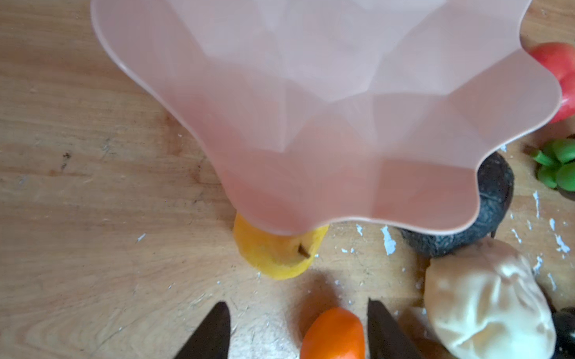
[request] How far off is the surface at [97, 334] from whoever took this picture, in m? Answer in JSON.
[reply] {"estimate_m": 0.155}
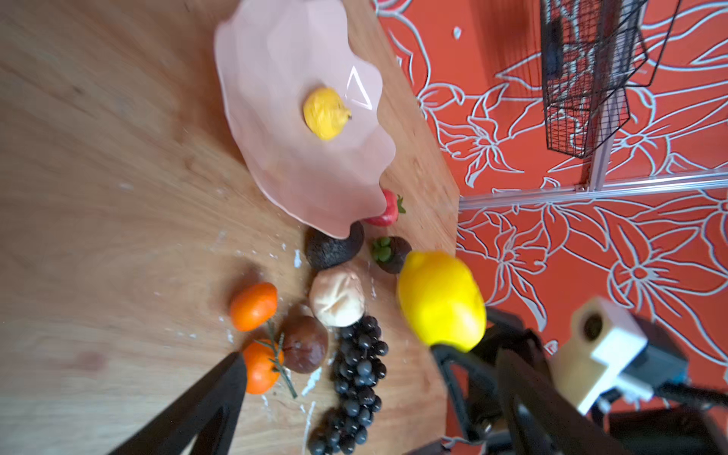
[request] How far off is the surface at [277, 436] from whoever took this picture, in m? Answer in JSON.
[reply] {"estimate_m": 0.268}
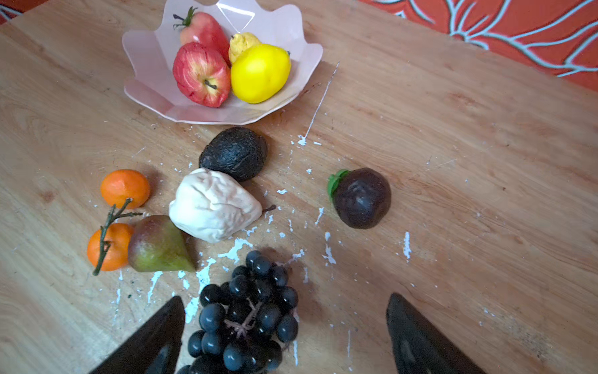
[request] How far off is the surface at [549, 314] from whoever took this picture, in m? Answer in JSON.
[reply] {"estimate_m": 0.252}
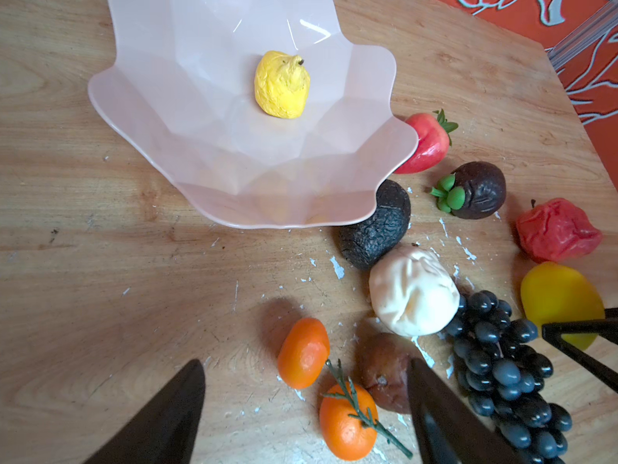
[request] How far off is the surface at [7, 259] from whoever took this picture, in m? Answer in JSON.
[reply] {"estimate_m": 0.159}
